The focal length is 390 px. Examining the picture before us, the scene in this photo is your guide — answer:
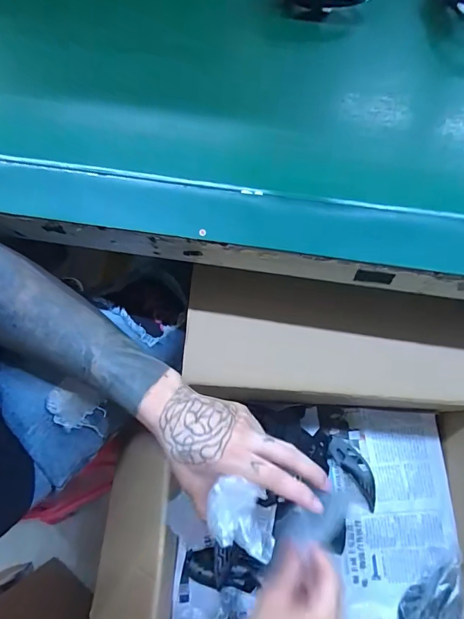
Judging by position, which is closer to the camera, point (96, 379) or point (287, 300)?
point (96, 379)

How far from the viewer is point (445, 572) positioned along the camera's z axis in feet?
1.484

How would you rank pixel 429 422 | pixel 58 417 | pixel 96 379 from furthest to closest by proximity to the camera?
pixel 429 422 → pixel 58 417 → pixel 96 379

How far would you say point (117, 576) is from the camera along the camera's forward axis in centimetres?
46.8

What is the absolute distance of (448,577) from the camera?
45.1 cm

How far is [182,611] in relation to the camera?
1.558 ft

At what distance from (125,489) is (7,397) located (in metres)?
0.183

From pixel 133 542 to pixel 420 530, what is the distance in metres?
0.362

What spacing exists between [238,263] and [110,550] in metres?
0.393

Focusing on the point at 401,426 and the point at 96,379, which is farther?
the point at 401,426

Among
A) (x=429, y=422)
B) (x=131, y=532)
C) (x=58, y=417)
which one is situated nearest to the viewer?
(x=58, y=417)

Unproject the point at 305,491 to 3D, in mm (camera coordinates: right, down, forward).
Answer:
(61, 151, 320)

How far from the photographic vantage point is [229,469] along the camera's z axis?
327 millimetres

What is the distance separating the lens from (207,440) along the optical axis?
339 mm

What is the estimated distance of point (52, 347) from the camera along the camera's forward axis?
351 millimetres

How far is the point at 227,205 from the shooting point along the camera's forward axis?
0.340 metres

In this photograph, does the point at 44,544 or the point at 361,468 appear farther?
the point at 44,544

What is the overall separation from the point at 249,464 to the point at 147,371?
12.3 centimetres

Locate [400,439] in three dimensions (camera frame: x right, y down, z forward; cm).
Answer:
(23.3, 17.9, 53.2)

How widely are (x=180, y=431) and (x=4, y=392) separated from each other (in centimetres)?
20.7

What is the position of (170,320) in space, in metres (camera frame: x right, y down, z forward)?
(-0.076, 0.013, 0.491)

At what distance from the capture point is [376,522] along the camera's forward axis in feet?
1.638

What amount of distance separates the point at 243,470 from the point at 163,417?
0.083 m
